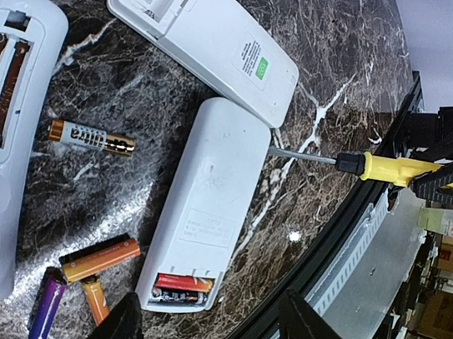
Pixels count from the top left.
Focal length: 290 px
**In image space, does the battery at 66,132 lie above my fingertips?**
Yes.

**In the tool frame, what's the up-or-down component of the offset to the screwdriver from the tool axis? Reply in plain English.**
Looks like 1.2 cm up.

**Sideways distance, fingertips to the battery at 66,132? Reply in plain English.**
Estimate: 6.5 cm to the left.

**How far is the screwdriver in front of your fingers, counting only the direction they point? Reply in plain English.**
I'd say 7.8 cm.

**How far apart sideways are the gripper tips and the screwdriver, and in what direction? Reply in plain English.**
My estimate is 12.3 cm to the right.

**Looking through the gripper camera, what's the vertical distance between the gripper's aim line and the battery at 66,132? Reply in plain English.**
That's 4.7 cm up, gripper frame.

